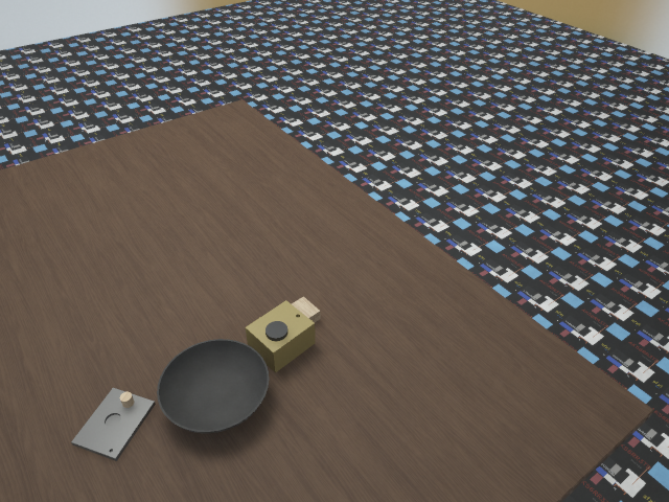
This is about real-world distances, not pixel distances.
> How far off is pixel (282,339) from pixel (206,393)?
about 16 cm
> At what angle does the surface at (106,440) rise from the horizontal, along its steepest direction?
about 0 degrees
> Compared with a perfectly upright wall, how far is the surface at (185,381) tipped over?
about 57 degrees
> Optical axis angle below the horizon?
about 41 degrees
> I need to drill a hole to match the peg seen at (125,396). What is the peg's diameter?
about 2 cm
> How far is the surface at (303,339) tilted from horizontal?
about 89 degrees
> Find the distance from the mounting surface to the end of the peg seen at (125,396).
about 2 cm
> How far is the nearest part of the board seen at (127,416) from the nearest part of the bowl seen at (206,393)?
about 3 cm
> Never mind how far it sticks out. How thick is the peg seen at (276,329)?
about 4 cm
